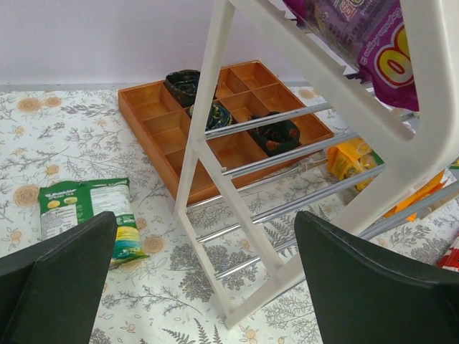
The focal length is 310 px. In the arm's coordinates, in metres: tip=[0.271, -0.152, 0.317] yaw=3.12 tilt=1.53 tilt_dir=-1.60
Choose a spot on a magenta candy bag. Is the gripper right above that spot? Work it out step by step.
Magenta candy bag: at (358, 25)
Where the gripper would land: (159, 336)
Error right in the image ~ 0.061 m
Error up in the image ~ 0.074 m
Image right, in the arm's axes = (cos(yaw), sin(yaw)) = (cos(3.12), sin(3.12)) = (-1.000, 0.022)
Image up, in the arm's axes = (-sin(yaw), cos(yaw)) = (-0.022, -1.000)
Move = error right * image right + error up * image up = 0.061 * (-1.000, 0.022) + 0.074 * (-0.022, -1.000) = (-0.063, -0.073) m
New position = tip + move = (0.271, -0.152) + (-0.063, -0.073) = (0.208, -0.225) m
Length of the move = sqrt((-0.063)**2 + (-0.073)**2) = 0.096 m
Lined up (within 0.02 m)? 0.096 >= 0.02, so no
